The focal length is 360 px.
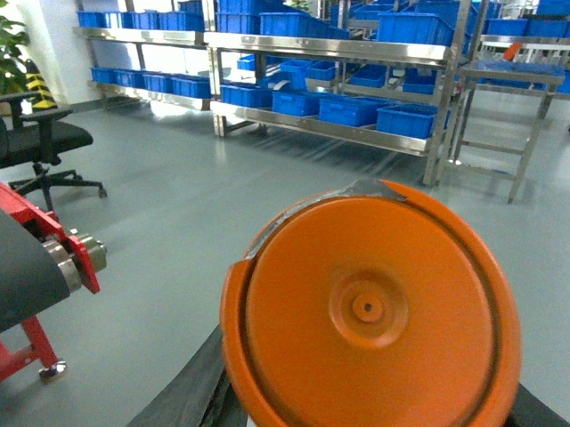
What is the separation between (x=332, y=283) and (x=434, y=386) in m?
0.026

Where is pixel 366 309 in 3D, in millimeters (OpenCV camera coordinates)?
(14, 17, 69)

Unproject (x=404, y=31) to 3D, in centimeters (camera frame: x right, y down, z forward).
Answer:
(66.0, -111.5, 207.5)

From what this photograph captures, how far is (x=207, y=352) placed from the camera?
0.236ft

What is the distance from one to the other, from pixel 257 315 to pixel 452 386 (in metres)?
0.038

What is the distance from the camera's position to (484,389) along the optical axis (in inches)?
2.50

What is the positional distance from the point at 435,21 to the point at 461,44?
0.216m

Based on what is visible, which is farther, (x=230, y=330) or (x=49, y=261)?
(x=49, y=261)

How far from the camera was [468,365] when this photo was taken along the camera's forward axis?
2.55 inches

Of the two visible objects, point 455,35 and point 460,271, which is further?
point 455,35

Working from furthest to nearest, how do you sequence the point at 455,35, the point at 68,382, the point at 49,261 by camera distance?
1. the point at 455,35
2. the point at 68,382
3. the point at 49,261

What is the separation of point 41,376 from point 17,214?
0.907 metres

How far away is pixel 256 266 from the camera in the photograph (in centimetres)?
7.0

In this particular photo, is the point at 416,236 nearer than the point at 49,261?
Yes

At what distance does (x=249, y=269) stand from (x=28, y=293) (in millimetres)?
533

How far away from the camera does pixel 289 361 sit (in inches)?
2.64

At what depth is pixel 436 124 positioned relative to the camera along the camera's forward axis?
2.311m

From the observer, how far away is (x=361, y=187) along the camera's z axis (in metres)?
0.071

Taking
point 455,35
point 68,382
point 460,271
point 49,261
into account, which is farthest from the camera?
point 455,35

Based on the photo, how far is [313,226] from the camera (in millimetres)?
70

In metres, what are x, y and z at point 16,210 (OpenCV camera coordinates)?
(-0.451, -0.020, 0.584)

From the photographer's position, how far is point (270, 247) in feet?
0.229
